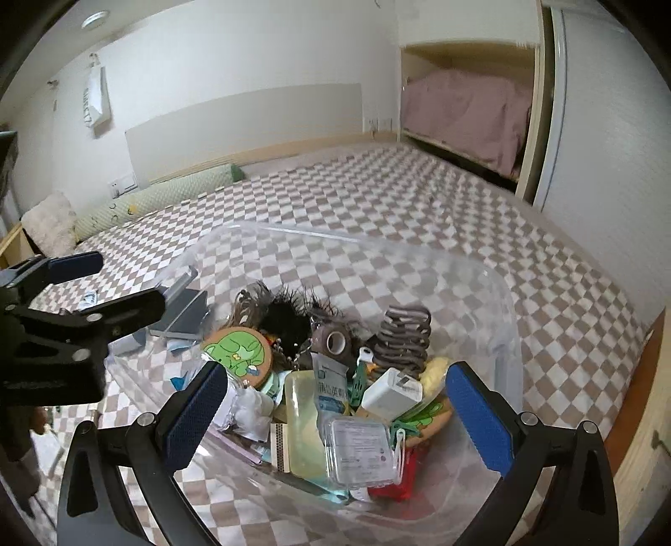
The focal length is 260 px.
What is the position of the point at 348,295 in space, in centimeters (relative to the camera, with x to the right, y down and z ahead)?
(2.0, 1.3, 49.8)

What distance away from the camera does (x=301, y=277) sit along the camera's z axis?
34.7 cm

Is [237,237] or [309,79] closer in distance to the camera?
[237,237]

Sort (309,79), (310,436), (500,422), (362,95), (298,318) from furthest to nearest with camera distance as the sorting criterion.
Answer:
(362,95) > (309,79) > (298,318) > (310,436) > (500,422)

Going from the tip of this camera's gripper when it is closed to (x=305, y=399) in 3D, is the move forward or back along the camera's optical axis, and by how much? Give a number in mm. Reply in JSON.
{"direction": "forward", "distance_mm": 122}

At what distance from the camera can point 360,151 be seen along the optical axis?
1109 mm

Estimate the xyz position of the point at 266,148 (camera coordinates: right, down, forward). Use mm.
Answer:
(-334, -663, 1067)

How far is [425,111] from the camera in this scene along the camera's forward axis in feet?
3.221

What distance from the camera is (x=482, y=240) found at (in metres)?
0.599

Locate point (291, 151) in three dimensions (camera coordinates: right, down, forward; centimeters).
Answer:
(-22.6, -66.8, 112.3)

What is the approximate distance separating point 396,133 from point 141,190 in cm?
133.6

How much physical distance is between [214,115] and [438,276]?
3.802ft

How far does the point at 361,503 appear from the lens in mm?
222

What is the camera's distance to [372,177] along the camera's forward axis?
0.905 m

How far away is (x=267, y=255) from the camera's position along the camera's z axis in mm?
346

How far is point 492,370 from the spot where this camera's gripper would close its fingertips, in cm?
14.6

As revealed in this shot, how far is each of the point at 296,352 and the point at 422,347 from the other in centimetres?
16.5

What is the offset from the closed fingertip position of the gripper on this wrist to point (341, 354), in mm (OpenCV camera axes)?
(4, 47, 196)

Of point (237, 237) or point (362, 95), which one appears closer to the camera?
point (237, 237)

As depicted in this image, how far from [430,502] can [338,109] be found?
141.3 cm

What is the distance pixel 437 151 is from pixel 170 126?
1.287m

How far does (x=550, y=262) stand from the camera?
19.96 inches

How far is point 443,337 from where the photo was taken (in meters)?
0.403

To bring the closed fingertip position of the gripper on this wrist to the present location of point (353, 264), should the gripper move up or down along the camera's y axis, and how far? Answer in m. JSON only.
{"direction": "up", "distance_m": 0.065}

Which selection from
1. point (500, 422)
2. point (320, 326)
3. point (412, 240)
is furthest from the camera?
point (412, 240)

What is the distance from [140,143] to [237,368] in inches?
46.65

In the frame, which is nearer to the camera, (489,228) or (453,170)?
(489,228)
